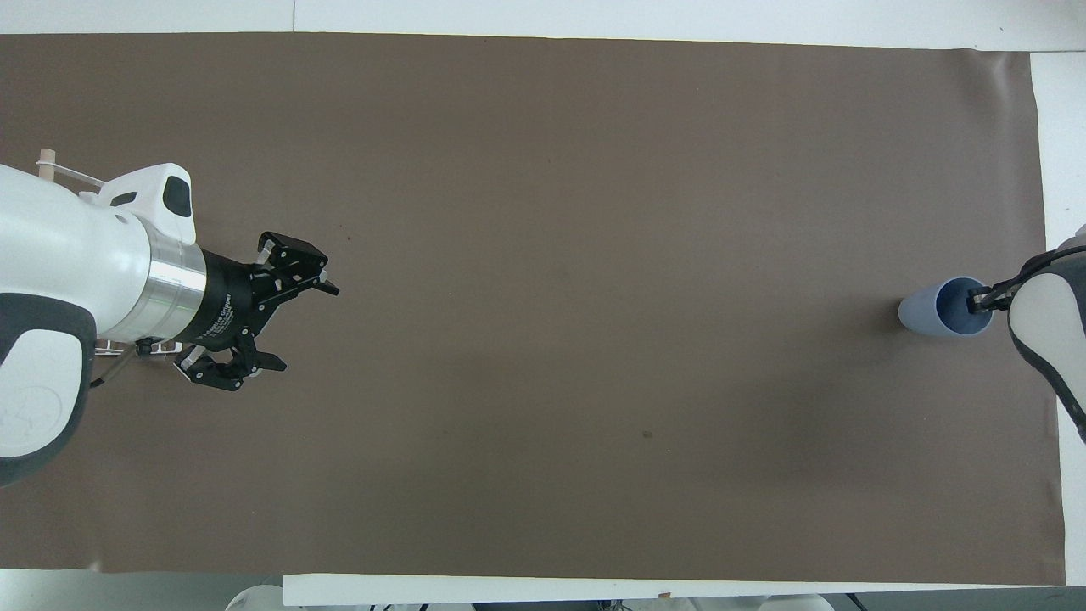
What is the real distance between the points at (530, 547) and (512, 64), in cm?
71.5
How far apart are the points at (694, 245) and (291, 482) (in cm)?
67.6
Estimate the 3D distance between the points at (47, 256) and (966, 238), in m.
1.054
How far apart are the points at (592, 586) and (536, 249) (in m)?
0.490
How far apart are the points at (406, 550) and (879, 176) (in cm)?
88.8
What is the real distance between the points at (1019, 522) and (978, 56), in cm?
69.2
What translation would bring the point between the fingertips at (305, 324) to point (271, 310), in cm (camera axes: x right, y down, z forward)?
0.3, -1.5, -7.9
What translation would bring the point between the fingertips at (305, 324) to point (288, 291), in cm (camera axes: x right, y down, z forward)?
1.5, -3.2, -7.3
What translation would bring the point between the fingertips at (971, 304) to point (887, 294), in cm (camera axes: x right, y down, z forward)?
-7.6, -1.5, 6.2
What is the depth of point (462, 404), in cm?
83.8
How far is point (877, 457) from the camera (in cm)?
83.9
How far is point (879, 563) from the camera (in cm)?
81.9
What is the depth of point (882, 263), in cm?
85.5
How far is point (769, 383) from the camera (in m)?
0.842
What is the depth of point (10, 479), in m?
0.316
